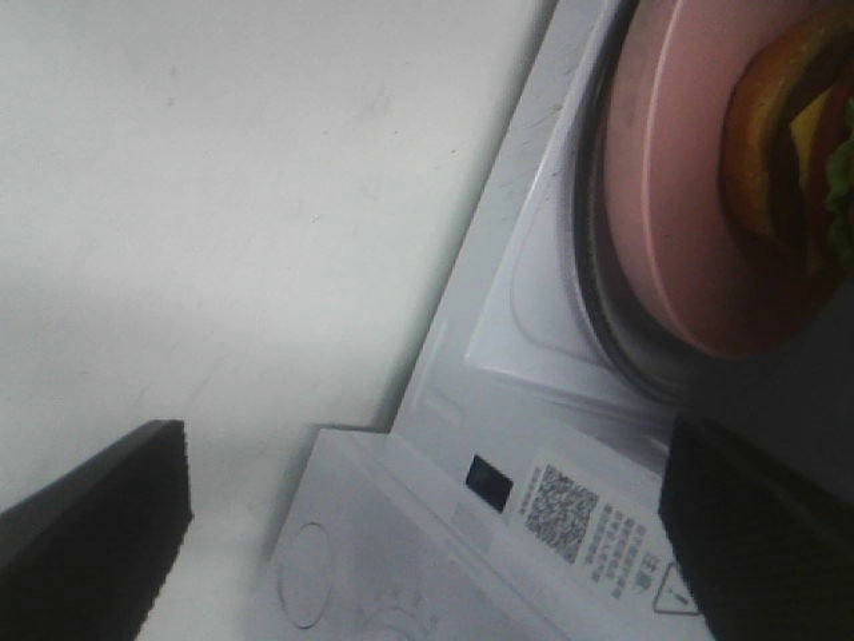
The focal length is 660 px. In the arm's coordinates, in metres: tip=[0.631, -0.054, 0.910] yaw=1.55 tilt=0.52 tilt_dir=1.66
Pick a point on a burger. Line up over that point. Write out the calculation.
Burger: pixel (794, 146)
Spot straight below the gripper: (208, 265)
Gap right in the image ≈ 0.233 m
Gap up in the image ≈ 0.042 m
Image right, in the arm's axes = (cos(yaw), sin(yaw)) = (cos(1.55), sin(1.55)) = (0.021, 1.000)
Image up, in the arm's axes = (-sin(yaw), cos(yaw)) = (-1.000, 0.021)
Move = gap right × image right + gap up × image up = 0.233 × (0.021, 1.000) + 0.042 × (-1.000, 0.021) = (-0.037, 0.234) m
Target = tip + move = (0.631, -0.054) + (-0.037, 0.234) = (0.594, 0.180) m
Length of the move = √((-0.037)² + 0.234²) = 0.237 m
Lined up to begin with (within 0.02 m)? 0.237 ≥ 0.02, so no
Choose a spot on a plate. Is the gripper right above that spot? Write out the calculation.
Plate: pixel (669, 202)
Spot straight below the gripper: (208, 265)
Gap right in the image ≈ 0.194 m
Gap up in the image ≈ 0.017 m
Image right, in the arm's axes = (cos(yaw), sin(yaw)) = (cos(1.55), sin(1.55)) = (0.021, 1.000)
Image up, in the arm's axes = (-sin(yaw), cos(yaw)) = (-1.000, 0.021)
Move = gap right × image right + gap up × image up = 0.194 × (0.021, 1.000) + 0.017 × (-1.000, 0.021) = (-0.013, 0.194) m
Target = tip + move = (0.631, -0.054) + (-0.013, 0.194) = (0.618, 0.140) m
Length of the move = √((-0.013)² + 0.194²) = 0.194 m
Lined up (within 0.02 m)? 0.194 ≥ 0.02, so no
